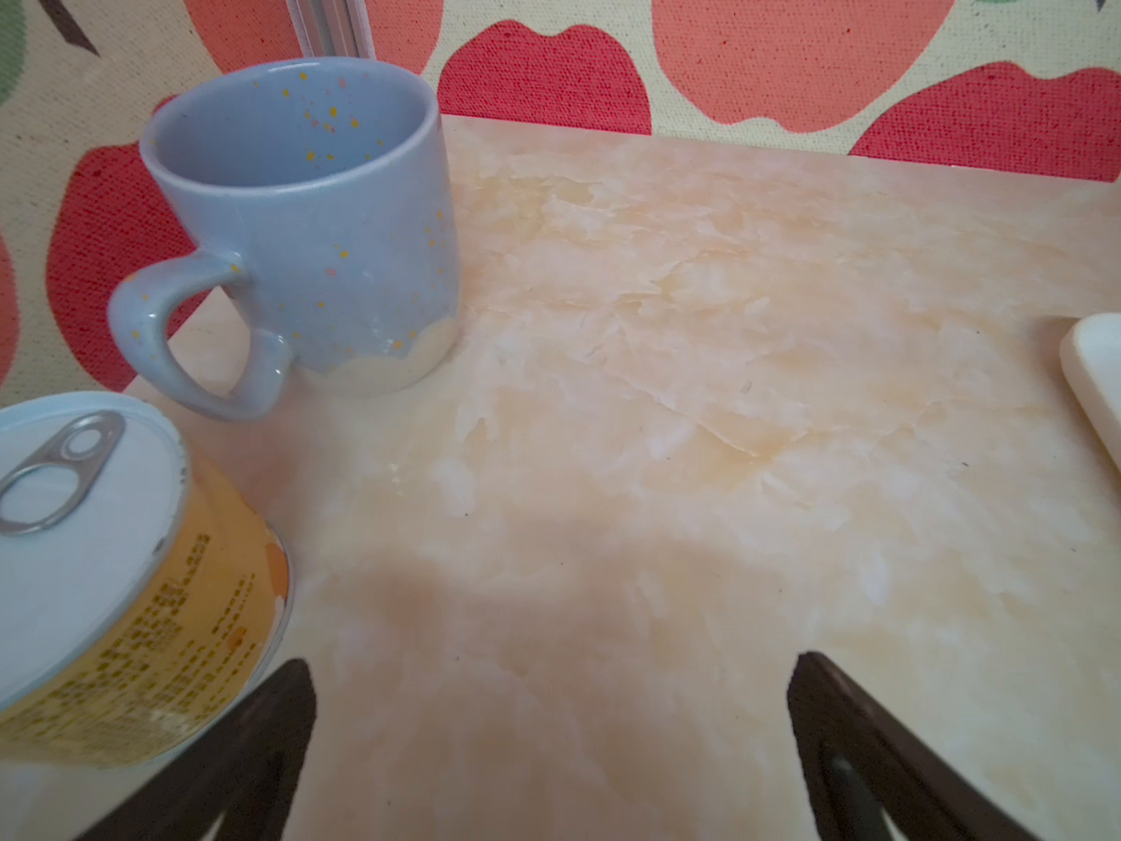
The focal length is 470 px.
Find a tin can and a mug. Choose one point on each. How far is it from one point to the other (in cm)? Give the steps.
Tin can: at (88, 573), depth ≈ 10.1 cm
Mug: at (294, 159), depth ≈ 19.2 cm
Difference across the image ≈ 12.9 cm
Depth difference = 19.2 − 10.1 = 9.1 cm
Straight-line distance = √(difference across the image² + depth difference²) = √(12.9² + 9.1²) = 15.8 cm
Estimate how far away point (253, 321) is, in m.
0.161
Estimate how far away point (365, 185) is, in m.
0.134
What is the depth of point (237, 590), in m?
0.127
